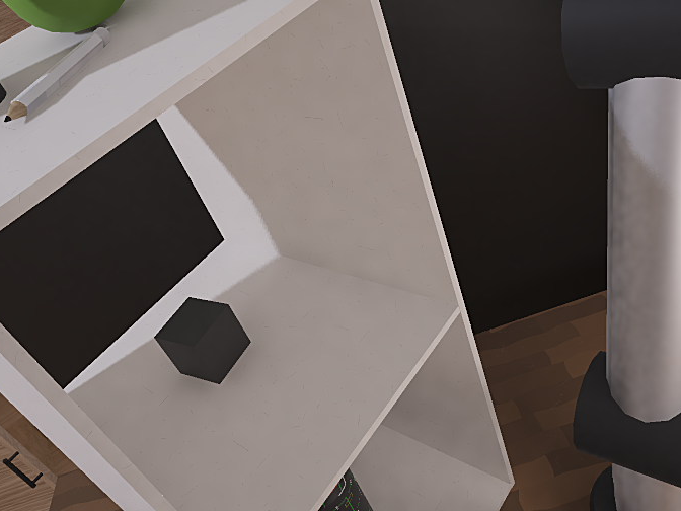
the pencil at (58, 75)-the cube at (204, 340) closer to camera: the pencil
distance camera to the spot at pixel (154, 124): 698 mm
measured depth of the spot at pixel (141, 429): 483 mm
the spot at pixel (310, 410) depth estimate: 443 mm
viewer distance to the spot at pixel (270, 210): 553 mm
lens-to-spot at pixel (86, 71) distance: 318 mm
